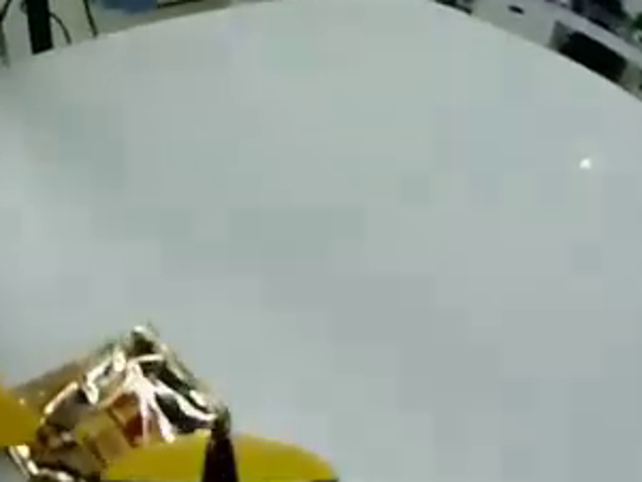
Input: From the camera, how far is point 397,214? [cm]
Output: That's 22.7 centimetres.
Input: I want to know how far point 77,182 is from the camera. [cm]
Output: Around 19.8 centimetres.
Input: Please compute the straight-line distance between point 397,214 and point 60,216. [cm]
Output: That's roughly 16.4 centimetres.
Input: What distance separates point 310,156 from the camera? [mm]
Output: That's 252 millimetres.
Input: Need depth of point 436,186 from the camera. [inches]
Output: About 10.1 inches from the camera.
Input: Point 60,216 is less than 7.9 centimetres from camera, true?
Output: no
